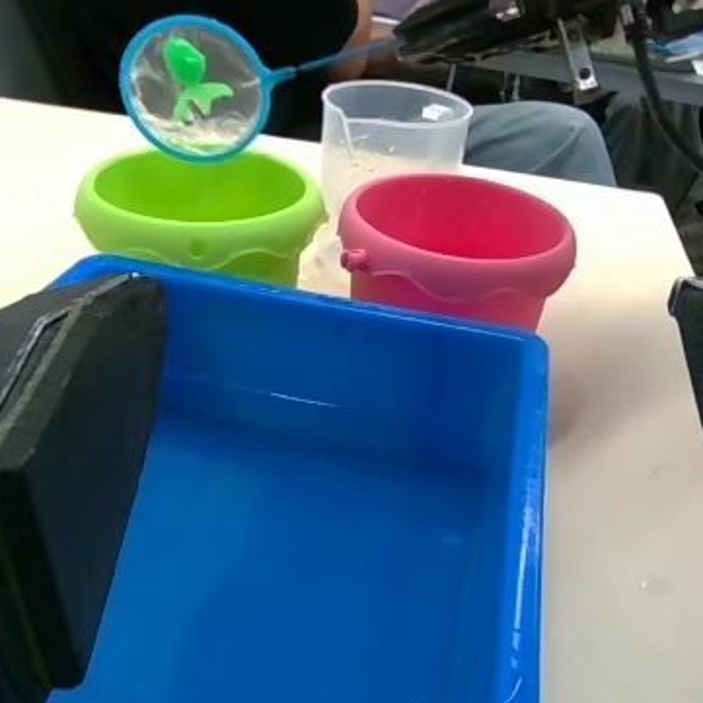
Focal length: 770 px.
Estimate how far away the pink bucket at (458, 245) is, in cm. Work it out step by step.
Physical size ≈ 10.8 cm
Edges: (339, 225), (573, 266)
Size in pixels = √((573 - 339)² + (266 - 225)²) = 238 px
Depth = focal length · physical size / size in pixels = 770 · 10.8 / 238 = 34.9 cm
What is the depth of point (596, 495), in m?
0.340
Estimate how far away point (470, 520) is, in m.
0.300
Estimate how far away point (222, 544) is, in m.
0.278
